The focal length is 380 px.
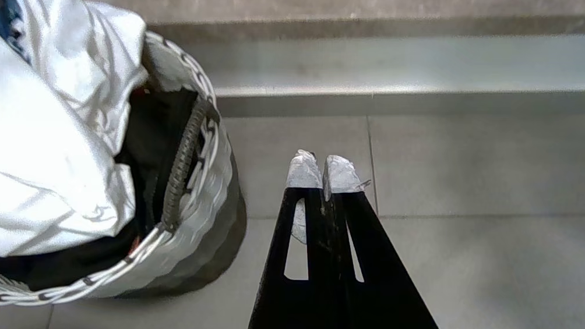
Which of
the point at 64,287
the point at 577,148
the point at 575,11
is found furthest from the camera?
the point at 577,148

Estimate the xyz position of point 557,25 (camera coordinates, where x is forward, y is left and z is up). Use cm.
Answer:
(57.8, -39.7, 20.8)

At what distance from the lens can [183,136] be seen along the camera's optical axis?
15.30 inches

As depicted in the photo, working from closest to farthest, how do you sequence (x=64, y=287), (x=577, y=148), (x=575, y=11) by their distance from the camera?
(x=64, y=287), (x=575, y=11), (x=577, y=148)

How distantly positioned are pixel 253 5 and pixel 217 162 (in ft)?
1.003

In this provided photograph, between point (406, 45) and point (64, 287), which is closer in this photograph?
point (64, 287)

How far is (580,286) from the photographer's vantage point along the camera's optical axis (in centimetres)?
63.7

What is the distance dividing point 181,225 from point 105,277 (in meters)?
0.082

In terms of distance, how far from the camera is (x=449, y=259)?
2.191 ft

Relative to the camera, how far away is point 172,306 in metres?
0.652

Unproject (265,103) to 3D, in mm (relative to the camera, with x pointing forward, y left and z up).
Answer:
(787, 55, 123)

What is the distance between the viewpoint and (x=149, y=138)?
412mm

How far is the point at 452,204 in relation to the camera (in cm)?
71.2

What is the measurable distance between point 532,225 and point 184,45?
2.253 feet

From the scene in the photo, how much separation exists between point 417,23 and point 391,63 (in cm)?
12.5

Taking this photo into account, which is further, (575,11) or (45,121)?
(575,11)

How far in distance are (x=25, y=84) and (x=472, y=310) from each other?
0.692 m

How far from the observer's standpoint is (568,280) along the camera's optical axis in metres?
0.642

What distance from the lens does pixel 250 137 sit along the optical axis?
0.802 m

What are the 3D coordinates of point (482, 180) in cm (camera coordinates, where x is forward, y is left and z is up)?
(73.1, -36.6, -3.1)

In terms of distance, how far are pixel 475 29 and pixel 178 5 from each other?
0.458 meters

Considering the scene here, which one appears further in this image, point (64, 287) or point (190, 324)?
point (190, 324)

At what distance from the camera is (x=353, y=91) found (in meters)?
0.748
